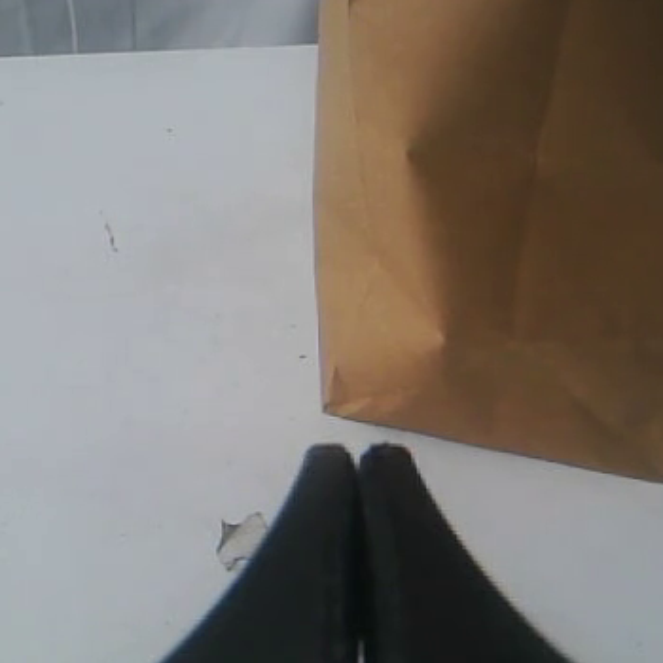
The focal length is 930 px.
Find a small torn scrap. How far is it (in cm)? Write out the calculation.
Pixel: (241, 538)
Endpoints: (218, 553), (262, 520)
Size in pixels = √((262 − 218)² + (553 − 520)²) = 55 px
Real size ≈ 1.9 cm
Distance from the camera = focal length × real size ÷ size in pixels = 930 × 1.9 ÷ 55 = 32.1 cm
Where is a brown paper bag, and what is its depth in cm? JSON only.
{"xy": [557, 27], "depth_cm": 26.3}
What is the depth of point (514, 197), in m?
0.296
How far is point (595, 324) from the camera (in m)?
0.323
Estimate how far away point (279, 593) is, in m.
0.081
